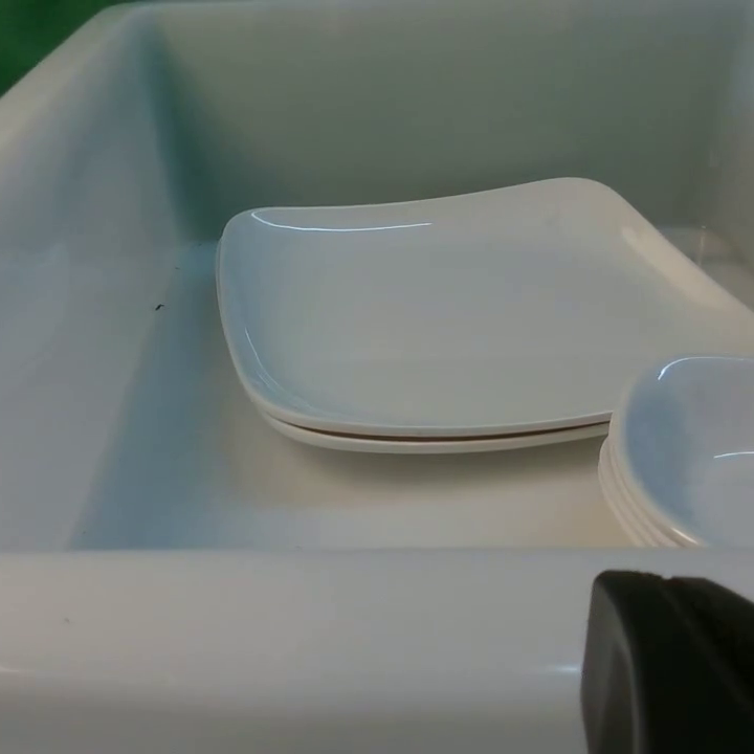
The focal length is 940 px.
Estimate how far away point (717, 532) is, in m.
0.321
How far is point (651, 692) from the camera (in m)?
0.087
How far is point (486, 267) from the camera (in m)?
0.517
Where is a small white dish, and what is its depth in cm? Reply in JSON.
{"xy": [459, 315], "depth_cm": 47.7}
